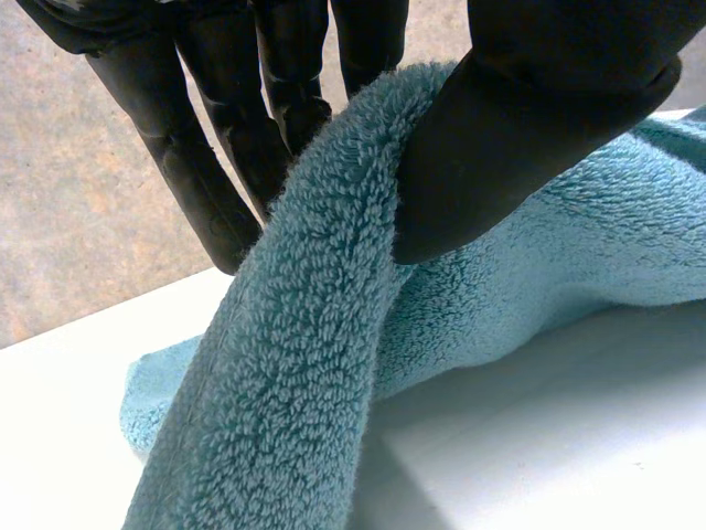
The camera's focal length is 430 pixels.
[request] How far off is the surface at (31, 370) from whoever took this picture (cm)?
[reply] approx. 48.9 cm
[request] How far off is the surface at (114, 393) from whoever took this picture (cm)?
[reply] approx. 37.8 cm
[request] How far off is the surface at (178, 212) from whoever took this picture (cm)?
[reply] approx. 64.9 cm
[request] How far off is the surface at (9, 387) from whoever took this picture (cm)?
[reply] approx. 46.1 cm
